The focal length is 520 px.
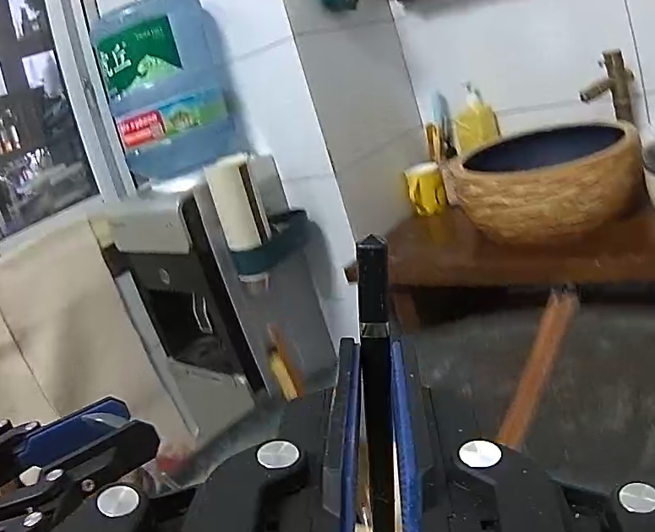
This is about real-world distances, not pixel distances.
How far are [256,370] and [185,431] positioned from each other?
1.342ft

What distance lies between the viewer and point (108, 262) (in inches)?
47.68

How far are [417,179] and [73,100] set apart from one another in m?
0.884

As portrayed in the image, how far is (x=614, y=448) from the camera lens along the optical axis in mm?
424

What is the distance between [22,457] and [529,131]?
44.53 inches

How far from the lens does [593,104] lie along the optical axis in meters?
1.049

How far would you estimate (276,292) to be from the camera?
117.9cm

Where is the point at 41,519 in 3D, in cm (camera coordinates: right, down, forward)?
(-9.7, 8.7, 14.1)

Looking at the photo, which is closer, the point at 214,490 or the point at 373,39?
the point at 214,490

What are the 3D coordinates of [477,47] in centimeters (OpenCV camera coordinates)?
(36.5, -53.2, 115.9)

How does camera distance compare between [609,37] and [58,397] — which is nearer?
[609,37]

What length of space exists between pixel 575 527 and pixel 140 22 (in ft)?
3.585

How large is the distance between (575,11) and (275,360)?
1.069 m

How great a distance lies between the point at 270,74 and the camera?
1062mm

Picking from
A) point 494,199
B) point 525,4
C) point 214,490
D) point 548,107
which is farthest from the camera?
point 548,107

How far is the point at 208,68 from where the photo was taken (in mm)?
1051

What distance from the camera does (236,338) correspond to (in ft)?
3.629

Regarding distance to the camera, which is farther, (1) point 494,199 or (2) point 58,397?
(2) point 58,397

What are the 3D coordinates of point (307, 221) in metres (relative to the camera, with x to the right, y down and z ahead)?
(-0.044, -0.096, 1.120)

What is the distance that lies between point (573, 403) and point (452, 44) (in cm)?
98.7

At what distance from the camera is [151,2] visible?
929mm

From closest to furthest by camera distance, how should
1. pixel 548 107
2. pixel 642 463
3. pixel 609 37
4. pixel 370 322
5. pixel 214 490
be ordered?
pixel 214 490 → pixel 370 322 → pixel 642 463 → pixel 609 37 → pixel 548 107

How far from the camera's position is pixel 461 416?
0.093 m
